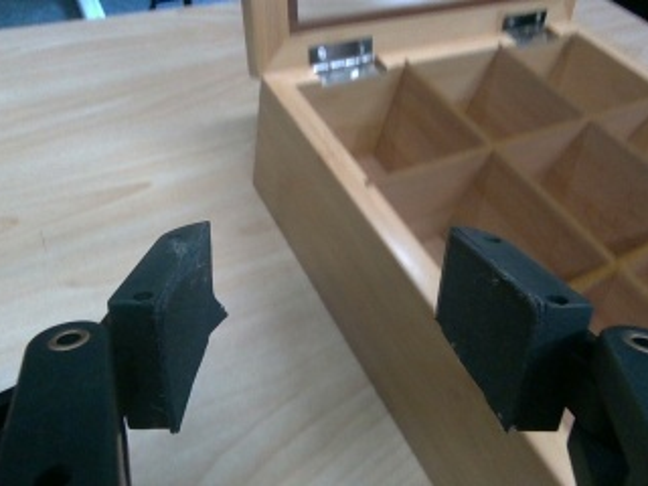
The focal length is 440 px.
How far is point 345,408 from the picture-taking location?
19.5 cm

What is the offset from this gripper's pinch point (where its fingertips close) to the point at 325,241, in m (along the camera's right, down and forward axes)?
(-0.001, -0.007, 0.089)

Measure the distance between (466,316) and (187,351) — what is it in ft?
0.188

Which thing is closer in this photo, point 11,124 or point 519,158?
point 519,158

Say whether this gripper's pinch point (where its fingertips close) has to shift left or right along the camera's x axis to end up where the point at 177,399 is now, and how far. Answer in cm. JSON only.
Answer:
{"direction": "left", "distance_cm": 2.7}

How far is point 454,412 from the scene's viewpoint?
6.10 inches

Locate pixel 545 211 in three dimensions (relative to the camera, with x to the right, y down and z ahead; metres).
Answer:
(0.094, -0.013, 0.194)

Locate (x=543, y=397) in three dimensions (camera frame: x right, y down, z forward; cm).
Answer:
(3.7, 2.7, 7.8)

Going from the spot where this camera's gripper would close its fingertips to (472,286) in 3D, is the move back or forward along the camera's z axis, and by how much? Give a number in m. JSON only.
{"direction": "back", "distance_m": 0.021}

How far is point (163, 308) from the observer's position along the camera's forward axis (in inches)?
2.74

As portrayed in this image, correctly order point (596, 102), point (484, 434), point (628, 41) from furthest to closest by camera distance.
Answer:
point (628, 41)
point (596, 102)
point (484, 434)

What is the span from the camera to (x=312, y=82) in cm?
21.1

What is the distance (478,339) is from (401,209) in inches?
4.74

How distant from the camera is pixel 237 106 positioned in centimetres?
30.5

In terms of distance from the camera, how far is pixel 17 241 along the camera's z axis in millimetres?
211

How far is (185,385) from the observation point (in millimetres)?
81

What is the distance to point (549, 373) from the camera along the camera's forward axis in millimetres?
77

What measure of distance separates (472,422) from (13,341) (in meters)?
0.190

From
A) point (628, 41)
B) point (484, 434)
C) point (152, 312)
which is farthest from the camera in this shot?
point (628, 41)

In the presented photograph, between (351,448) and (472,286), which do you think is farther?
(351,448)

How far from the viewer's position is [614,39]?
1.557 feet

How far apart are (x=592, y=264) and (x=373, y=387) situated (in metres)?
0.103

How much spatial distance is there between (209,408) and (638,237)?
224 mm

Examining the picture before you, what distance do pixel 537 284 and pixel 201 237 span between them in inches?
2.57

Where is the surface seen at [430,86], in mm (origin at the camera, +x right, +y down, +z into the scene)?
(53, -80, 228)

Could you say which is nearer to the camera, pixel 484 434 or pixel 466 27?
pixel 484 434

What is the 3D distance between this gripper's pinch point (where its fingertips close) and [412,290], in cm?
5.2
